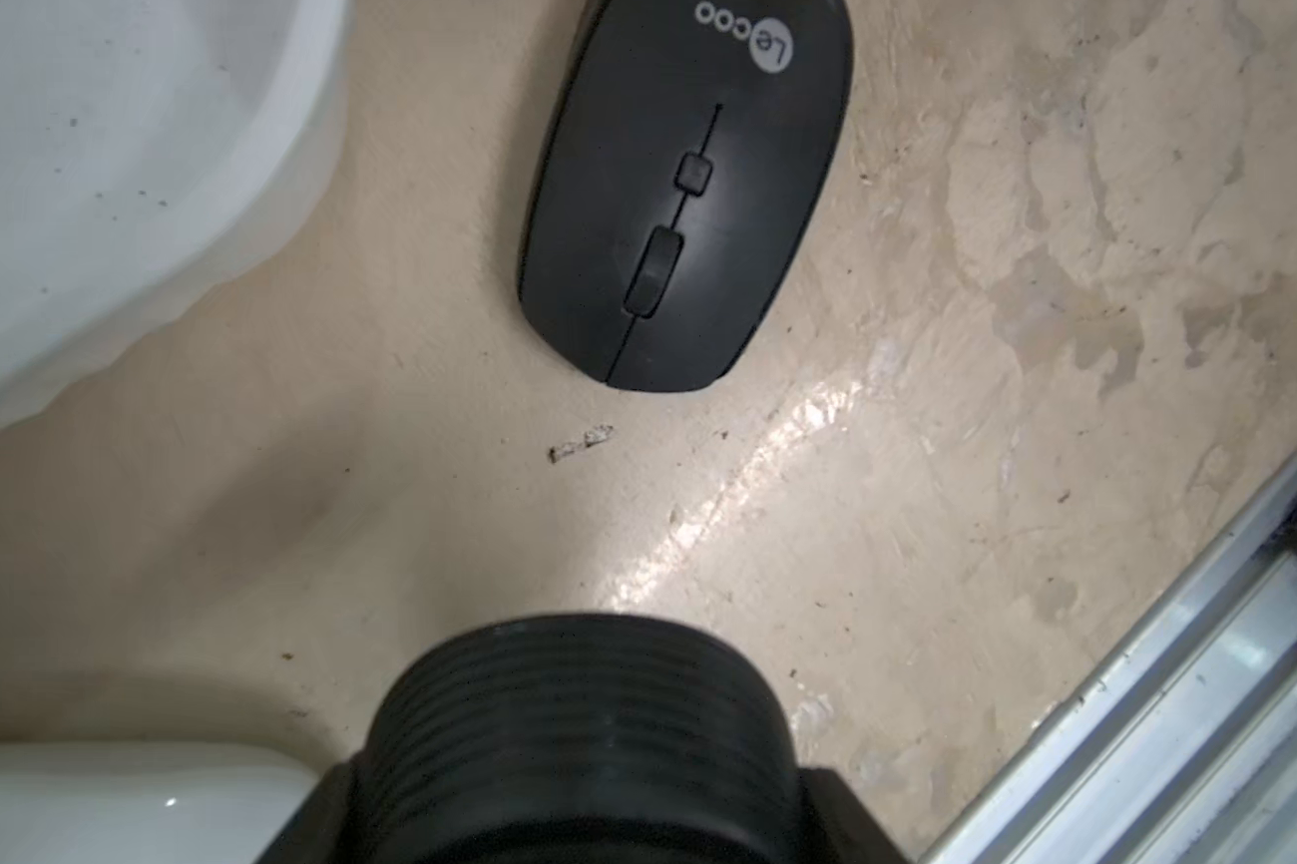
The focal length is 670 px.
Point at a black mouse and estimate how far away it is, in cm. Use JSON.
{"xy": [710, 74], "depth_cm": 13.1}
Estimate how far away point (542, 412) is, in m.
0.154
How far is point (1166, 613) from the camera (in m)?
0.188
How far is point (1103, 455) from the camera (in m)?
0.181
